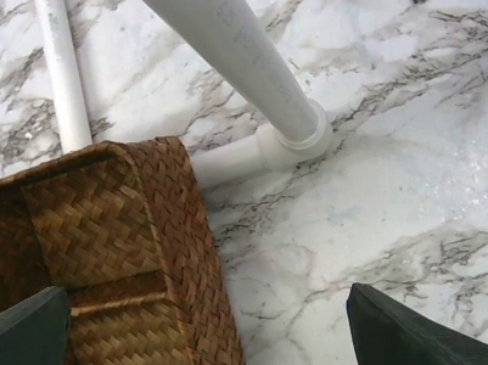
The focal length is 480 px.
the brown wicker divided tray at (105, 223) approach depth from the gripper tips:
16.4 centimeters
the brown wicker divided tray at (105, 223) lateral offset from jaws:
8.6 centimeters to the left
